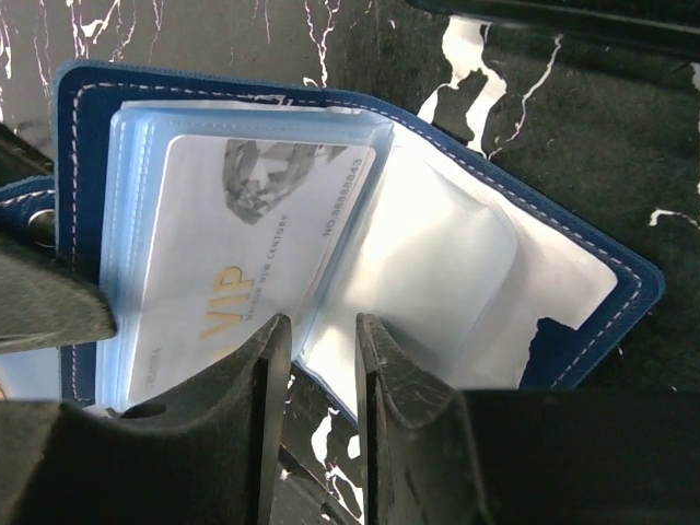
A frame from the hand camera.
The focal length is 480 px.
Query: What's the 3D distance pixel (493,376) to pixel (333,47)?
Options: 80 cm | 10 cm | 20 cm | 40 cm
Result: 10 cm
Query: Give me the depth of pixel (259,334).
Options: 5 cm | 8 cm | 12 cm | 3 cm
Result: 12 cm
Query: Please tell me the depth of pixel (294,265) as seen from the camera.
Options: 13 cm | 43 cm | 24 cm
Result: 13 cm
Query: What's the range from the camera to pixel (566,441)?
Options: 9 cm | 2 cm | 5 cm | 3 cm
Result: 3 cm
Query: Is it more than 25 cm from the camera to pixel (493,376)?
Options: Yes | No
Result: No
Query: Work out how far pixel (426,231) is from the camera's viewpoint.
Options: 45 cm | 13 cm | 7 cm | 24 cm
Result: 13 cm
